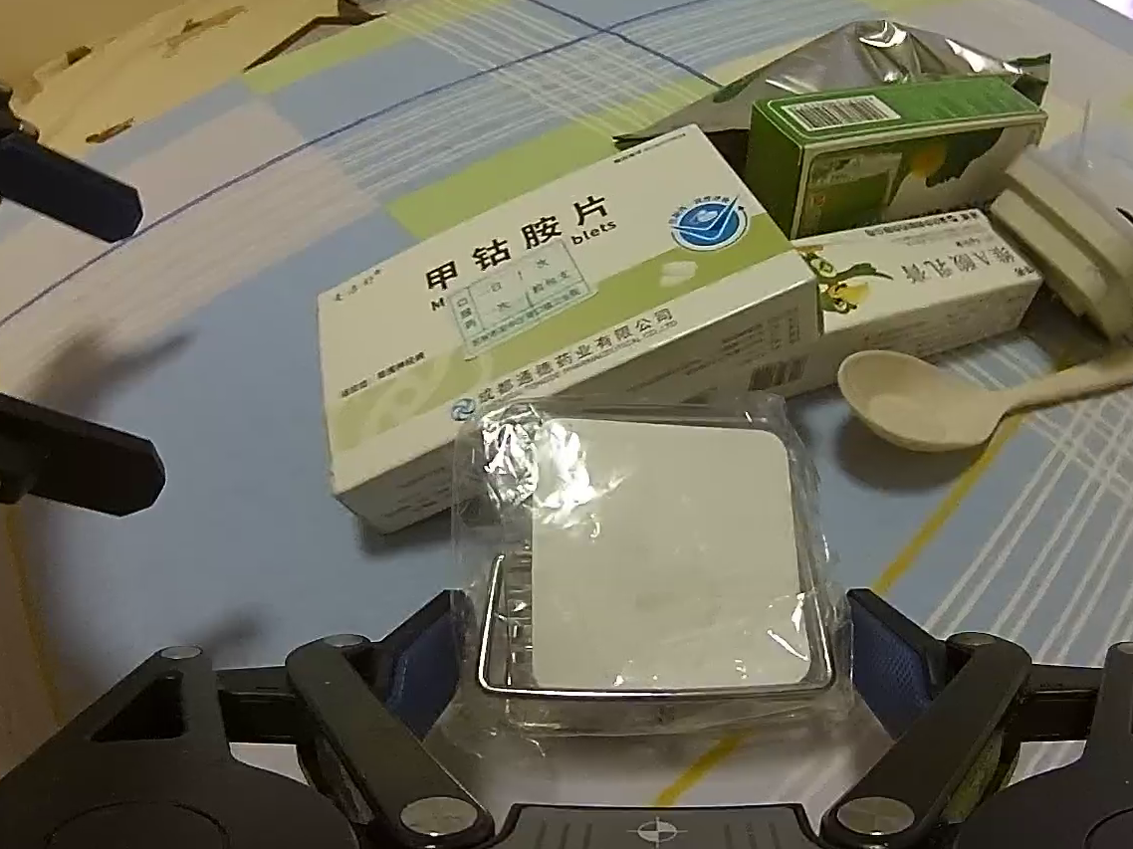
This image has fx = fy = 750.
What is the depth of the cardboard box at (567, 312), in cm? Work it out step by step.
True span ≈ 11.9 cm
Edge pixels: (325, 419), (773, 223)
Apparent span = sqrt((773 - 325)^2 + (419 - 223)^2) = 489 px
Distance = focal length * true span / apparent span = 750 * 11.9 / 489 = 18.3 cm
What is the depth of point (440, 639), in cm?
11.6
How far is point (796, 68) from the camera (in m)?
0.26
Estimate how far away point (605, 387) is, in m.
0.16
